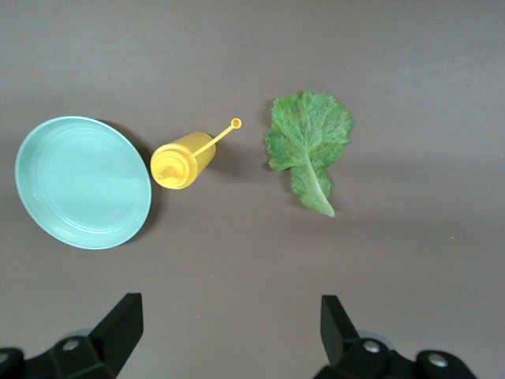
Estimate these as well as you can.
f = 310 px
Tallying items from right to left across the image, does the yellow squeeze bottle at pixel (177, 162) get tallied before the green lettuce leaf?

No.

Viewing this image upside down (turned, not mirrored), which side of the green lettuce leaf is the yellow squeeze bottle at pixel (177, 162) on, right or left?

Right.

